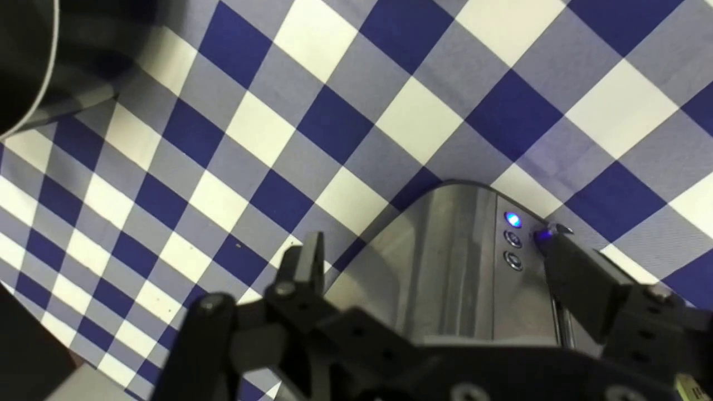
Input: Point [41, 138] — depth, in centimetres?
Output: 37.3 cm
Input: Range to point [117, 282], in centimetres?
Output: 44.1 cm
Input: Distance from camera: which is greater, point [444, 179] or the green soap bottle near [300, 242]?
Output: no green soap bottle in this image
